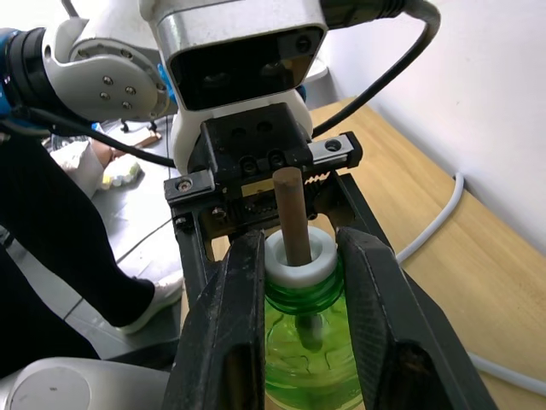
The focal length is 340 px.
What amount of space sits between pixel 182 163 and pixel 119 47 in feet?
0.239

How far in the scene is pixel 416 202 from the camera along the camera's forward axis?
1.117 ft

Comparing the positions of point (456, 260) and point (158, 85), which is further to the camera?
point (456, 260)

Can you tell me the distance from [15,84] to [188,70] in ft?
0.540

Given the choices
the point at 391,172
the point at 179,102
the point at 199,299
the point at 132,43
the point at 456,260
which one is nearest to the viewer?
the point at 199,299

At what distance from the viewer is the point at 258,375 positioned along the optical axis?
6.3cm

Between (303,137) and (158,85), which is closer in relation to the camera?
(303,137)

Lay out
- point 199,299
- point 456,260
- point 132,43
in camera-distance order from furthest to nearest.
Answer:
point 456,260, point 132,43, point 199,299

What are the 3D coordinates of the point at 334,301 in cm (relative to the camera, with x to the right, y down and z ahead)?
(1.7, 2.6, 9.2)

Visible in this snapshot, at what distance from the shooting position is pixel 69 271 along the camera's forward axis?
855 mm

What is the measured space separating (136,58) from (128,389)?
28.2cm

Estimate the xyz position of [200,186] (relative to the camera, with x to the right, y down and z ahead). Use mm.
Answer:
(-28, -8, 127)

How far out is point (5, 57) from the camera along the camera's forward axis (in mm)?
188

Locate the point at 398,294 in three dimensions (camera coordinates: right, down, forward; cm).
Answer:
(2.5, 1.7, 6.6)

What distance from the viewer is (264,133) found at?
0.128 meters

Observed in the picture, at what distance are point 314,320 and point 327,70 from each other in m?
0.754

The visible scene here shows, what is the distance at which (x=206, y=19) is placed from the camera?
86 mm

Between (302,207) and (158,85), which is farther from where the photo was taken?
(158,85)

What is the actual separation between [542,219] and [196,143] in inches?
11.06

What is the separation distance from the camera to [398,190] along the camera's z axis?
14.11 inches

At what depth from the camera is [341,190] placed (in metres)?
0.134

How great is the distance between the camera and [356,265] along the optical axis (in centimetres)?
8.0

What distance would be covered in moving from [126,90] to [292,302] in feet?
0.531
